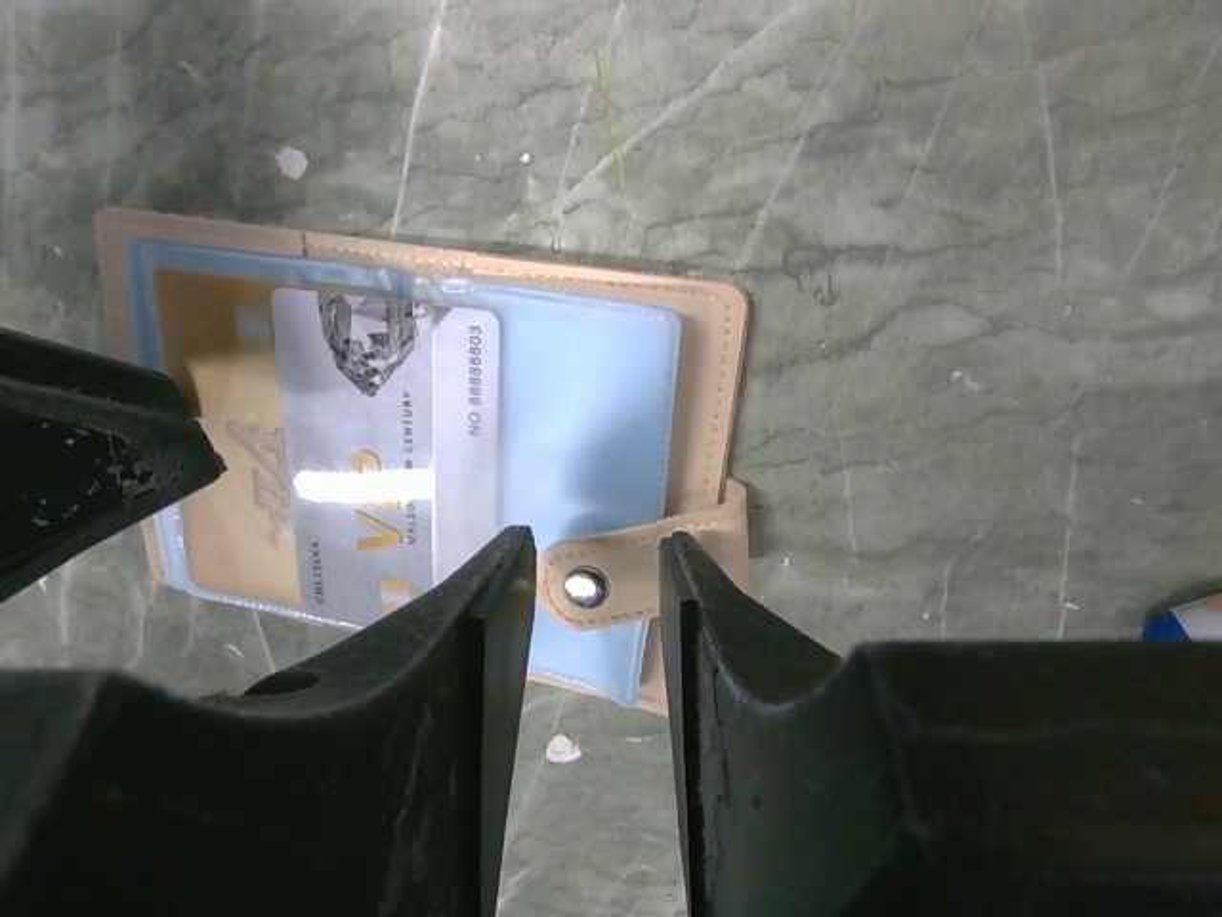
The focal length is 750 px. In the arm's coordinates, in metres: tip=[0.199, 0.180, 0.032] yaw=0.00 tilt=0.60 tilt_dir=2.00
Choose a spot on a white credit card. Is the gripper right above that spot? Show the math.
White credit card: at (367, 363)
Going straight down, the gripper lands at: (635, 502)
Error right in the image: about -0.064 m
Error up in the image: about 0.028 m
Image right, in the arm's axes = (cos(yaw), sin(yaw)) = (cos(0.00), sin(0.00)) = (1.000, 0.000)
Image up, in the arm's axes = (-sin(yaw), cos(yaw)) = (0.000, 1.000)
Move = error right * image right + error up * image up = -0.064 * (1.000, 0.000) + 0.028 * (0.000, 1.000) = (-0.064, 0.028) m
Target = tip + move = (0.199, 0.180) + (-0.064, 0.028) = (0.135, 0.208) m
Distance to move = sqrt((-0.064)^2 + 0.028^2) = 0.070 m
Lined up (within 0.02 m)? 0.070 >= 0.02, so no
